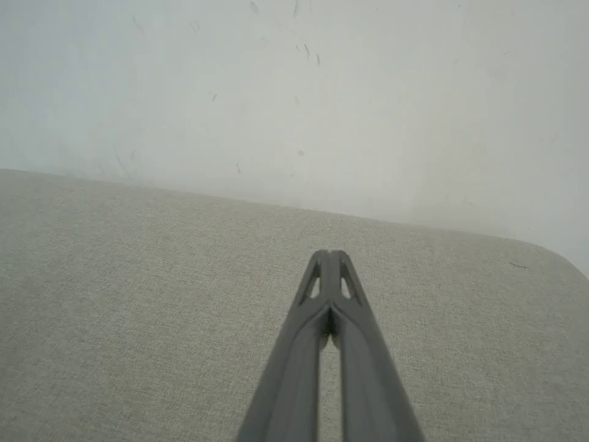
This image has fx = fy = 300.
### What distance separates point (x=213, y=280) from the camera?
12.3in, roughly.

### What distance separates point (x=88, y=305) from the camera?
11.2in, roughly.

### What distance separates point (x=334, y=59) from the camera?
17.3in, roughly.

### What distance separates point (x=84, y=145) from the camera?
26.4in, roughly.

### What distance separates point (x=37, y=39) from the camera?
22.0in, roughly.

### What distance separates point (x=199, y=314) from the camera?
10.9in, roughly.

